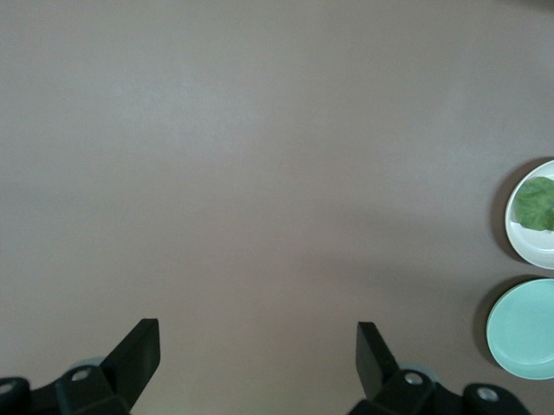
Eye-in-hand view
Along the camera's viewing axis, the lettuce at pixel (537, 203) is 578 mm out.
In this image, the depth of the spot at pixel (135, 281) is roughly 634 mm.
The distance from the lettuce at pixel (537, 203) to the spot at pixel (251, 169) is 502 mm.
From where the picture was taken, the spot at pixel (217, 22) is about 563 mm away.
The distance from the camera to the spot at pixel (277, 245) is 618 mm.
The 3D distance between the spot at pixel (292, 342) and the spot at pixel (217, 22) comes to 594 mm.
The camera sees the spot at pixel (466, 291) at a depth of 623 mm.
